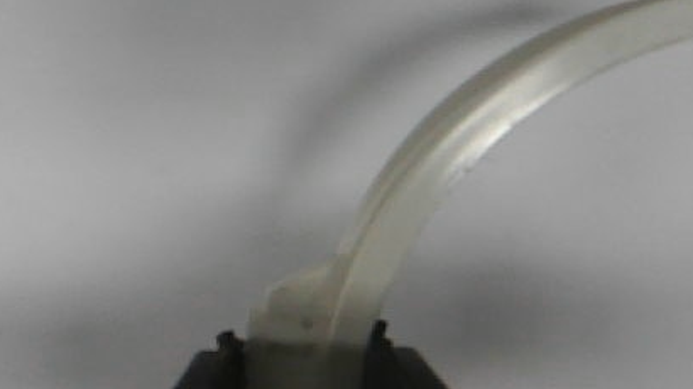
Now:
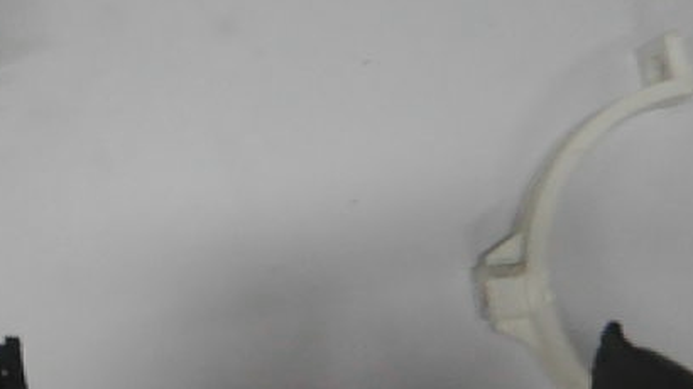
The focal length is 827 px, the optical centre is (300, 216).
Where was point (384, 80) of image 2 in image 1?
out of view
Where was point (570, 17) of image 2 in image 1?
out of view
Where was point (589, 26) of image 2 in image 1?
out of view
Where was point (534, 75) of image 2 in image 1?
out of view
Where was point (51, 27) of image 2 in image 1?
out of view
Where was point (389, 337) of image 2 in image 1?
out of view
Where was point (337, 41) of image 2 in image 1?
out of view
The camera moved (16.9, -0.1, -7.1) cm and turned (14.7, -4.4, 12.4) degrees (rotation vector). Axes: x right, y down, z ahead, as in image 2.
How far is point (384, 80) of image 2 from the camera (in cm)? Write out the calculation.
In image 1: out of view, so can't triangulate
Depth: about 27.4 cm
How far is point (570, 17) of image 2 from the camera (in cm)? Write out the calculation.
In image 1: out of view, so can't triangulate
Depth: about 28.1 cm
